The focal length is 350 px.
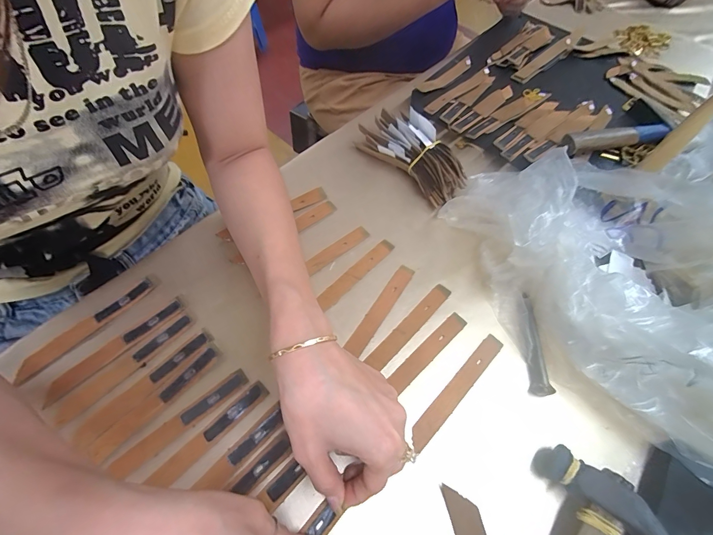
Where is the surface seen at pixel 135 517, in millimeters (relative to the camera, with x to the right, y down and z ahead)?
(-106, 120, 167)

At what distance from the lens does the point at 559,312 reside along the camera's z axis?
0.313 meters

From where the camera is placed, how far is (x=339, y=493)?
0.800 ft

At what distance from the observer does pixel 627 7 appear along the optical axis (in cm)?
63.3

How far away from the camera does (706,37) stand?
586mm

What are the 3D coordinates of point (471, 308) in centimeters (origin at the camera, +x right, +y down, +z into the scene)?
(11.3, 4.0, 34.1)

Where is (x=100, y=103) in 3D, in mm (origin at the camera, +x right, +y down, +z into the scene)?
(-154, -99, 209)

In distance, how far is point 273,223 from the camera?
29.1cm

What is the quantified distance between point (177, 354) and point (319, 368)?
6.19 inches

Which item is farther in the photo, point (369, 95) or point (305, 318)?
point (369, 95)

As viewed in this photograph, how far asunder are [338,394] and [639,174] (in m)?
0.337

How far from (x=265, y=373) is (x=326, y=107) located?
1.803 ft

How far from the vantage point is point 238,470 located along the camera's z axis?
26.1 centimetres

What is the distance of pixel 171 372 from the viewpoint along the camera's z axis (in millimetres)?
295

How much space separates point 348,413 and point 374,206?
0.246m

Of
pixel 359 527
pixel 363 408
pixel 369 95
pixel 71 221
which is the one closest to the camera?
pixel 363 408

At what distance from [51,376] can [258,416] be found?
17.4 centimetres

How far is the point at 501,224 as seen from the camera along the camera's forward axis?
1.146 ft

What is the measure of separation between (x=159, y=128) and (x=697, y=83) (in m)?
0.697

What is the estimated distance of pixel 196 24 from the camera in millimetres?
224

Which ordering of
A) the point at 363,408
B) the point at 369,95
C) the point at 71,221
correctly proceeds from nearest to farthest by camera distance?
the point at 363,408, the point at 71,221, the point at 369,95

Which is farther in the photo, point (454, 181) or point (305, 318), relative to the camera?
point (454, 181)

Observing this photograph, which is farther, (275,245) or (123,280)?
(123,280)
